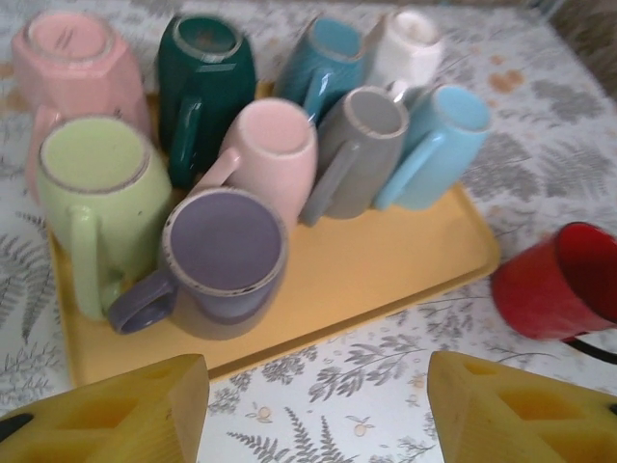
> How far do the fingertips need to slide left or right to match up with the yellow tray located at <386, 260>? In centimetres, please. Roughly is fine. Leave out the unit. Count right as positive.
7
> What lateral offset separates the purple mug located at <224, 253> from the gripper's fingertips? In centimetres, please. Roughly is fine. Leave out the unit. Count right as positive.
-5
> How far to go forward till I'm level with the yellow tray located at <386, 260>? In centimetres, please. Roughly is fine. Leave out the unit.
23
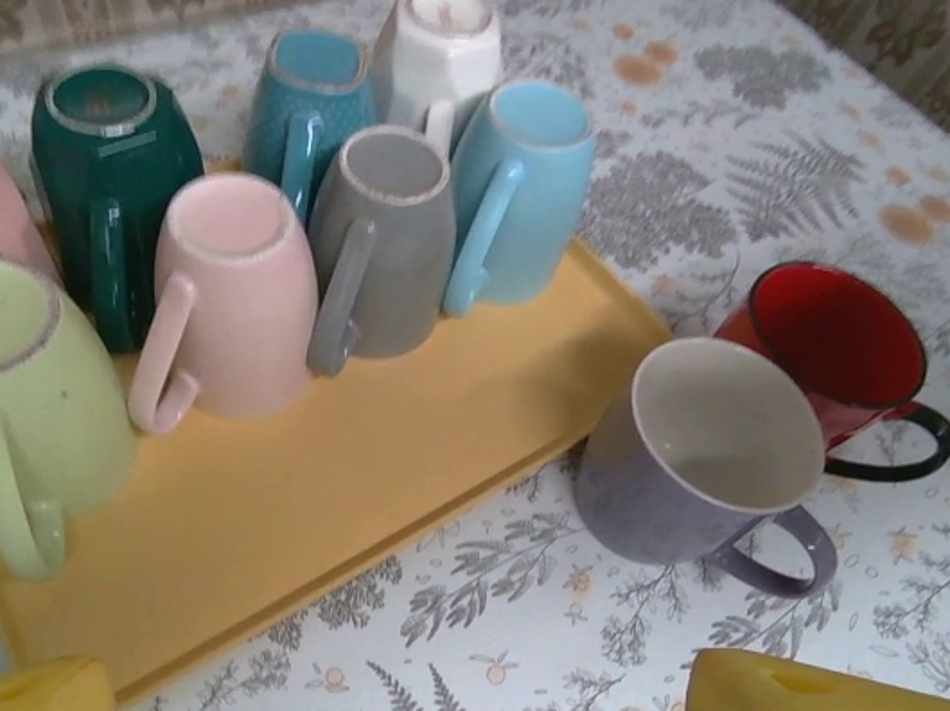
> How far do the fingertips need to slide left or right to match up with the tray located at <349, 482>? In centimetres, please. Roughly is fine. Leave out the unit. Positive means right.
-2
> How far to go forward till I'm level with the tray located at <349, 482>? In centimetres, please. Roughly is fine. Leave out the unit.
24
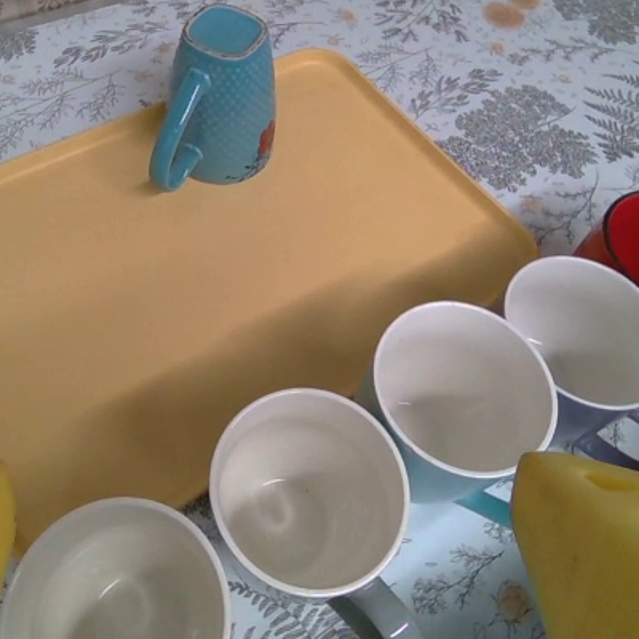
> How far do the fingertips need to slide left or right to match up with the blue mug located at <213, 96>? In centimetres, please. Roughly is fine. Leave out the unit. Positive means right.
-3
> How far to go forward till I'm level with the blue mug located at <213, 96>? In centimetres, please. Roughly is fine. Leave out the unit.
33
